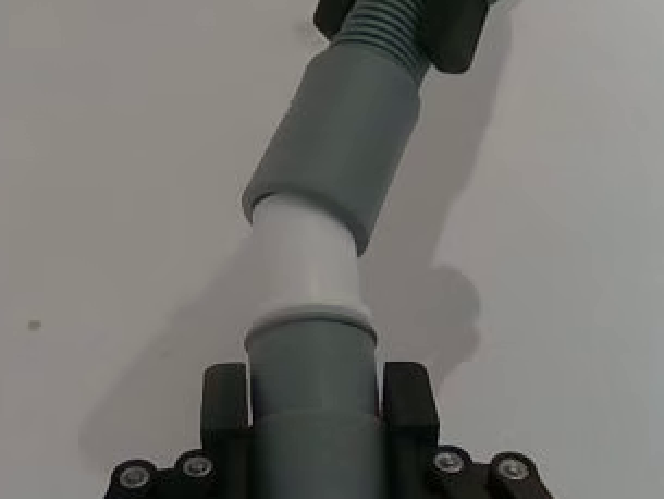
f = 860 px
Operator: distance from camera to the surface at column 503, row 426? A rough figure will do.
Robot: The scene depth at the surface at column 503, row 426 is 28 cm.
Operator: Let me know how far beyond the surface at column 116, row 297 the surface at column 138, row 31 sits along the viewing direction. A rough figure will do.
Robot: The distance from the camera to the surface at column 138, row 31 exceeds that to the surface at column 116, row 297 by 11 cm.
Operator: Compute the norm of the vector from the surface at column 138, row 31 to the surface at column 99, row 360. A rough figure will do.
Robot: The 3D distance between the surface at column 138, row 31 and the surface at column 99, row 360 comes to 20 cm.
Operator: Under 11 cm from the camera, the surface at column 314, row 343?
Robot: No
Operator: Say which is nearer to the lens: the surface at column 99, row 360 or the surface at column 586, row 11.
Robot: When the surface at column 99, row 360 and the surface at column 586, row 11 are compared by distance to the camera, the closer is the surface at column 99, row 360.
